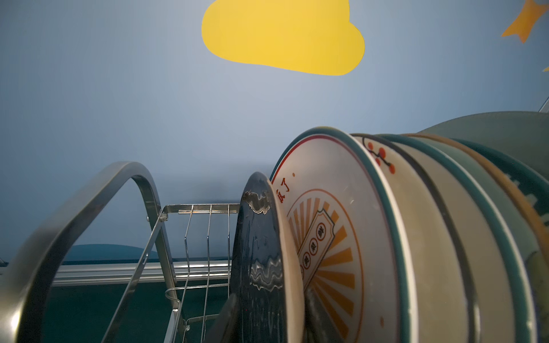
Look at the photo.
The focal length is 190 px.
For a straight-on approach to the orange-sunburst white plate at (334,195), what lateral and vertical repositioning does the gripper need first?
Right by 0.039m, up by 0.029m
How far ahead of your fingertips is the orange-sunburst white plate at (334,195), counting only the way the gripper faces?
0.041m
